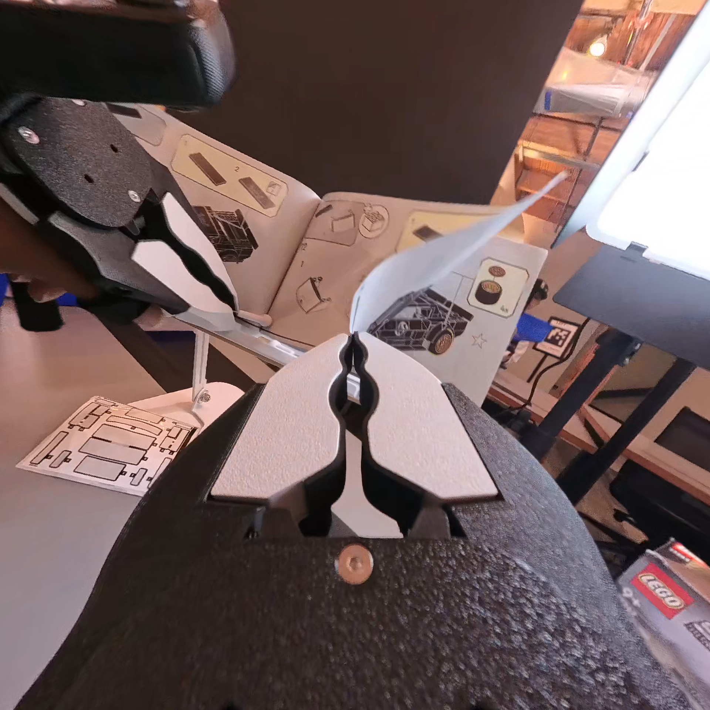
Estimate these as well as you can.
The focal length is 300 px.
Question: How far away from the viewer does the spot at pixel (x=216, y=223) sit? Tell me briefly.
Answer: 23.6 centimeters, roughly.

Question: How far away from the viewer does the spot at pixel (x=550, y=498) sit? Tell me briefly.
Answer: 6.3 centimeters, roughly.

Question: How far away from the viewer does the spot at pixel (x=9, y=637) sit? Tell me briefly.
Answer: 16.1 centimeters, roughly.

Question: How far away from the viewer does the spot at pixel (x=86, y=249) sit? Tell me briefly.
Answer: 13.4 centimeters, roughly.

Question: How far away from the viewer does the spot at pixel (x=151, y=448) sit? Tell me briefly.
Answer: 28.6 centimeters, roughly.

